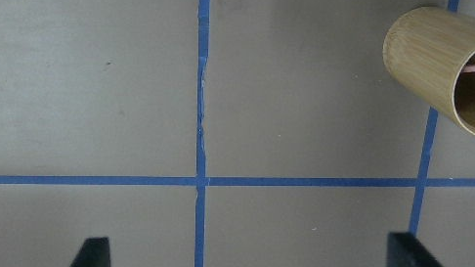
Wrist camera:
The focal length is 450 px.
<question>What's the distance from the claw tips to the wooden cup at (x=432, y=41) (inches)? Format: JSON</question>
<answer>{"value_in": 10.8}</answer>
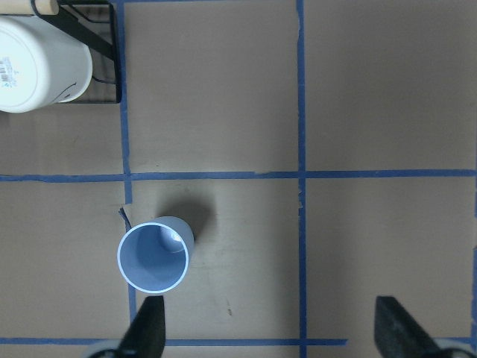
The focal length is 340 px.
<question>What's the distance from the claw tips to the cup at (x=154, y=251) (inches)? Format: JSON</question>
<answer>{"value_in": 12.4}</answer>
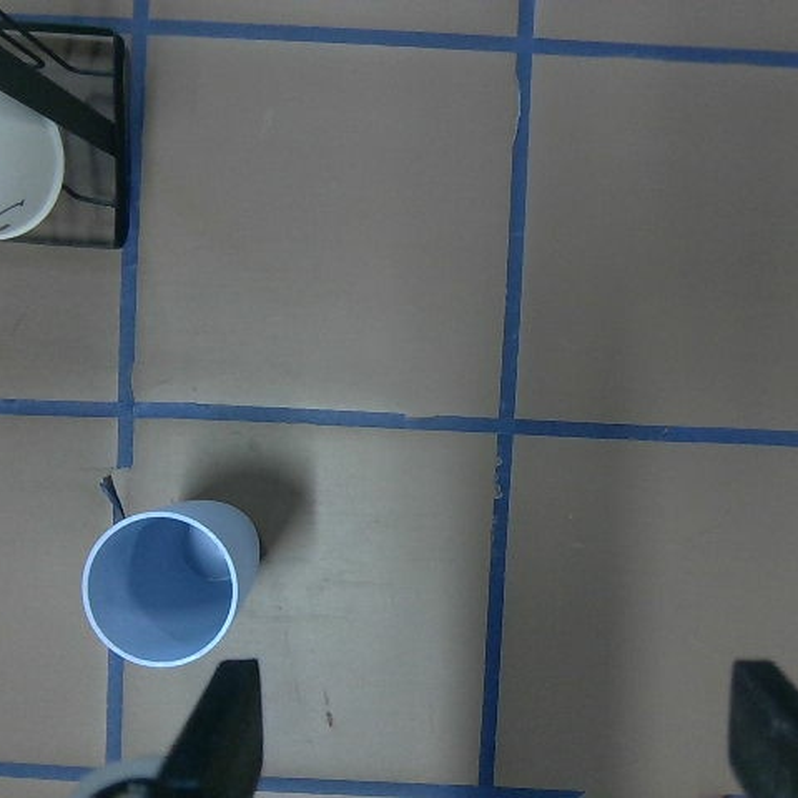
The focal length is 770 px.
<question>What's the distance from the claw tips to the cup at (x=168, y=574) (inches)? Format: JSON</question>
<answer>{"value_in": 14.0}</answer>
